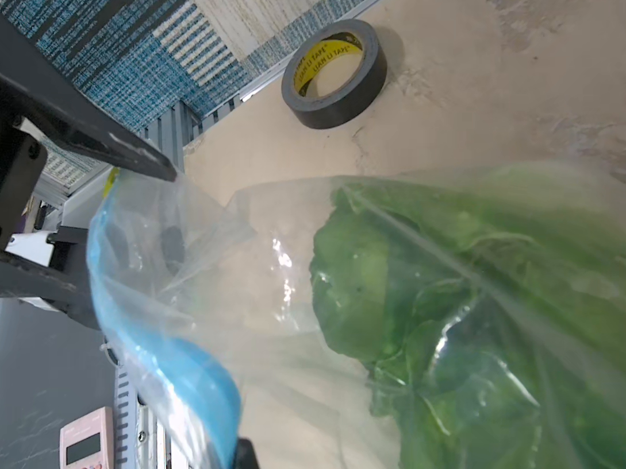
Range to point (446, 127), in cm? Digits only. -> 37.7
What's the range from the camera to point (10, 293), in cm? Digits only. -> 13.1
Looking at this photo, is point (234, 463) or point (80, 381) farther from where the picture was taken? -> point (80, 381)
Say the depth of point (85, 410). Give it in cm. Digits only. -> 43.0
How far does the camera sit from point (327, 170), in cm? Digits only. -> 41.5
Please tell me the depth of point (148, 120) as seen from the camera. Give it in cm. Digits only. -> 60.5
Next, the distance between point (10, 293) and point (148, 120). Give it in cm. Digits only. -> 53.6
